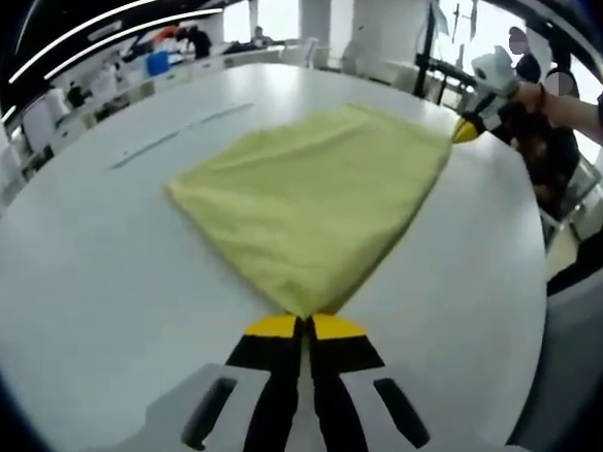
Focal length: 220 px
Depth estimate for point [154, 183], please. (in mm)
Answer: 209 mm
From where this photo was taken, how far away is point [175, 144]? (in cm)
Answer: 27.1 cm
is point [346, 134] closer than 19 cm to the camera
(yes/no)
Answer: no
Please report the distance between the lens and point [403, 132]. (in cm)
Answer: 29.1 cm
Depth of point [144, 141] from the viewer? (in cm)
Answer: 28.9 cm
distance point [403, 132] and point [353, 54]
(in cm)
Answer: 337.9 cm
